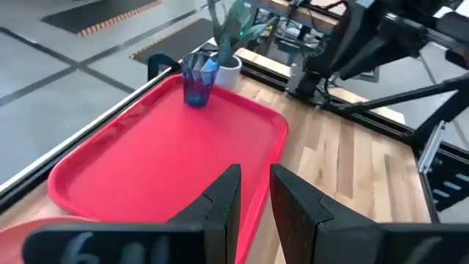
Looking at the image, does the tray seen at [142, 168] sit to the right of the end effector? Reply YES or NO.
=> NO
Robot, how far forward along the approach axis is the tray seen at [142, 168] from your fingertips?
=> About 31.1 centimetres along the axis.
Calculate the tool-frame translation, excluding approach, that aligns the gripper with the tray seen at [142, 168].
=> It's 19.2 centimetres to the left and 16.3 centimetres down in the gripper's frame.
